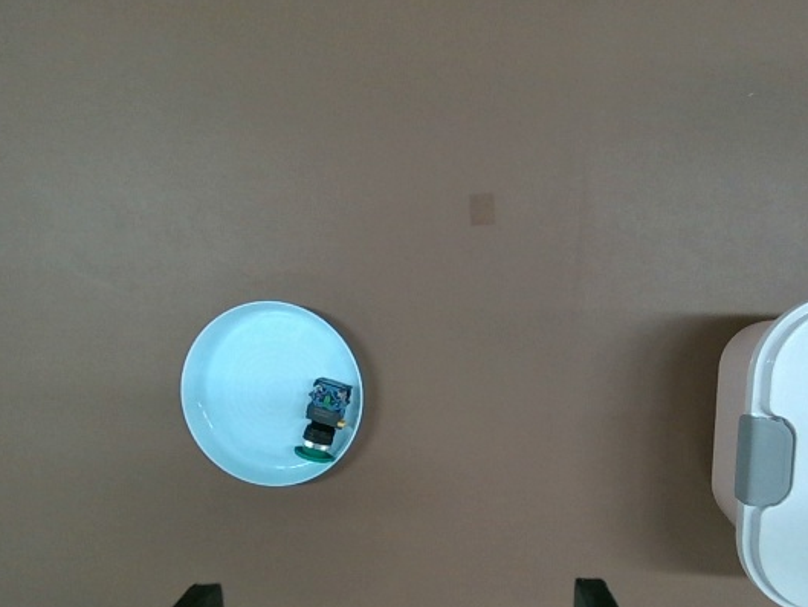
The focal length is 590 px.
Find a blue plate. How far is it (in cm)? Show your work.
Position in the image: (254, 364)
Edge pixels: (272, 301), (272, 485)
Span in the image = 485 - 301 = 184 px
Real span ≈ 18.4 cm
Depth = focal length · real span / span in the image = 590 · 18.4 / 184 = 59.0 cm
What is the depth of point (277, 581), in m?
0.62
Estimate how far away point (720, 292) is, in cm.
55.7
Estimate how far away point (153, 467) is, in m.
0.62
